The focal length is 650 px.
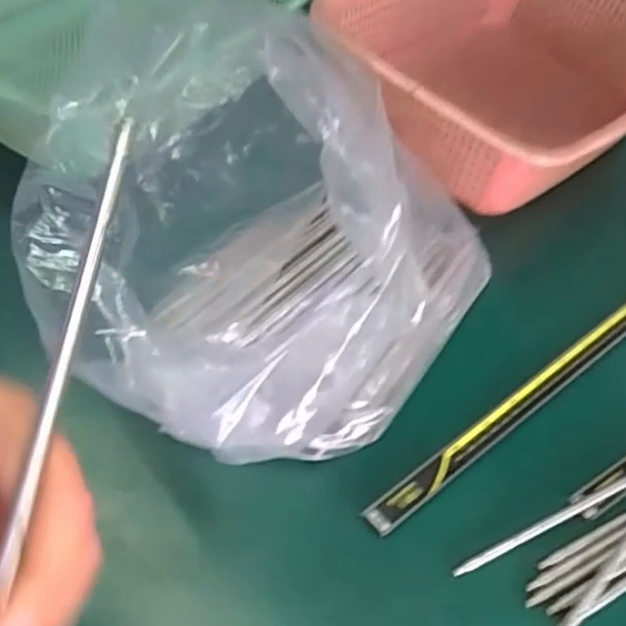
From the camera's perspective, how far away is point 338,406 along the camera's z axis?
32.0 centimetres

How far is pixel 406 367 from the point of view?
0.34 metres

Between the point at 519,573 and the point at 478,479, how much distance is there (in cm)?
5.3

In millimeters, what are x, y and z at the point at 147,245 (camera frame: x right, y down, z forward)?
(-91, -36, 359)

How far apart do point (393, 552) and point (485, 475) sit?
0.233 ft

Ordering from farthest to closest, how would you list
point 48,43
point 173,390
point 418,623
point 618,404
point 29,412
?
1. point 48,43
2. point 618,404
3. point 418,623
4. point 173,390
5. point 29,412

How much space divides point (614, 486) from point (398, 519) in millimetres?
127

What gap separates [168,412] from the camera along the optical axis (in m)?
0.27

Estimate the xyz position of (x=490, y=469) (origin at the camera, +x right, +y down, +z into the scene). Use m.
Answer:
(0.098, 0.088, 0.365)

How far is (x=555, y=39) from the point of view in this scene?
0.60 m

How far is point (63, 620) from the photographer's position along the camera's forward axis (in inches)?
6.38

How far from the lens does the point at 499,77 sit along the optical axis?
620mm

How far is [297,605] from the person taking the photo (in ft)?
1.05

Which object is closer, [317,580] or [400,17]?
[317,580]

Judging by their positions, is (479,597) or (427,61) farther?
(427,61)

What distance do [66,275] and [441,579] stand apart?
23.5 centimetres

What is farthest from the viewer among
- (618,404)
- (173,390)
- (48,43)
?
(48,43)

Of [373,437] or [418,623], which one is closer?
[418,623]

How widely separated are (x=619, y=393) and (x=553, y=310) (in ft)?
0.34

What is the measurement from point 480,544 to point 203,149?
262mm

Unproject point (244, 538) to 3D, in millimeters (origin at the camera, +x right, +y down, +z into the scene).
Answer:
(-36, 117, 325)

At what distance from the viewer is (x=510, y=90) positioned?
624 mm

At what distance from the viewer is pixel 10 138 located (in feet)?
1.37
